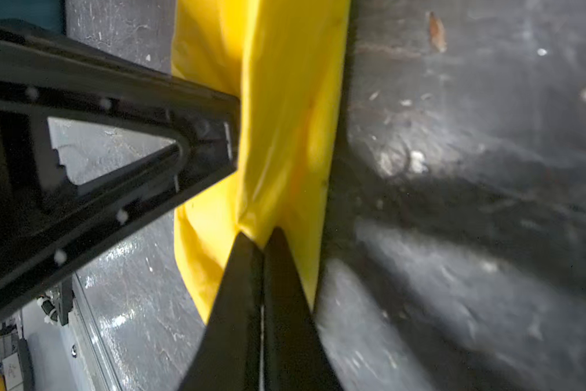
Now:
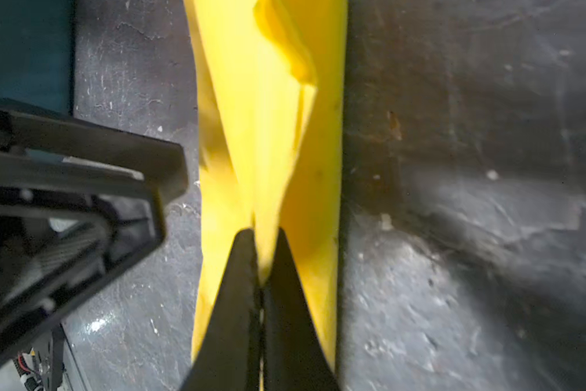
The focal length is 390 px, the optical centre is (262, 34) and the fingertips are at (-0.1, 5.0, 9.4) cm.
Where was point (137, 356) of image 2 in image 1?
[135, 292]
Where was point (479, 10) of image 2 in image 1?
out of view
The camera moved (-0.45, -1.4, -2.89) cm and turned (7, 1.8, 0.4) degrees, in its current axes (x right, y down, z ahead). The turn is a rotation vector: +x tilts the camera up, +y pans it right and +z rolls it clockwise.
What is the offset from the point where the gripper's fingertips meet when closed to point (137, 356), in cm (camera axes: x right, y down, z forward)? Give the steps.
Same point in image 1: (135, 292)
Lens distortion: small
With the camera's turn undone = (135, 292) rotated by (-7, -1.8, -0.4) degrees = (110, 372)
Disparity in x = 110 - 137 = -27 px
Pixels from centre = 110 - 262 = -152 px
Depth = (focal length * move right - pixels from centre * move ahead) / disparity = (390 * (-0.45) - (-152) * (-2.89)) / (-27) = (-175.5 - 439.28) / (-27) = -614.78 / (-27) = 22.8 cm
Right of the camera ≈ -7.3 cm
Down from the camera ≈ 17.7 cm
Offset = (right, down, depth) - fingertips = (-7.3, 17.7, 22.8) - (-0.1, 5.0, 9.4) = (-7.2, 12.7, 13.4) cm
Would closing now pinch that exact spot? no
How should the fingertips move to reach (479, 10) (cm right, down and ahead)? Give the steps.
Same point in image 1: out of view, so can't triangulate
Depth ≈ 8.7 cm
Right of the camera = (x - centre x) * depth / focal length = (479 - 262) * 8.7 / 390 = 4.8 cm
Down from the camera = (y - centre y) * depth / focal length = (10 - 34) * 8.7 / 390 = -0.5 cm
Offset = (right, down, depth) - fingertips = (4.8, -0.5, 8.7) - (-0.1, 5.0, 9.4) = (4.9, -5.5, -0.7) cm
Would closing now pinch that exact spot? no
